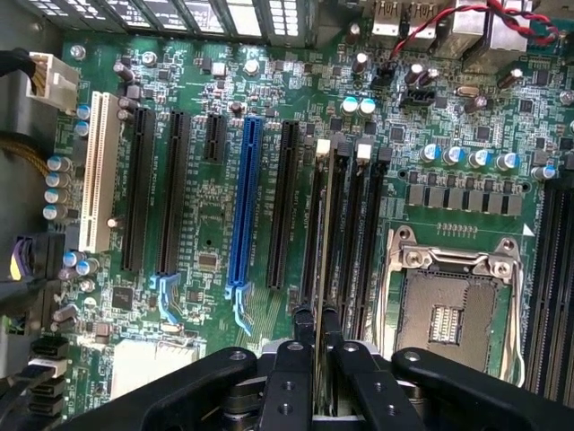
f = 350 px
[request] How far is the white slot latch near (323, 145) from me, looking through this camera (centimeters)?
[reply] 17.6 centimeters
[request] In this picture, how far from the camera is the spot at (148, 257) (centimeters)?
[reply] 20.0 centimeters
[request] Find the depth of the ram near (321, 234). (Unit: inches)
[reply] 7.5 inches
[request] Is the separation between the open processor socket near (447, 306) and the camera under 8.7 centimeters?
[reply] No
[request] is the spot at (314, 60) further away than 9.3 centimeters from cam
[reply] Yes
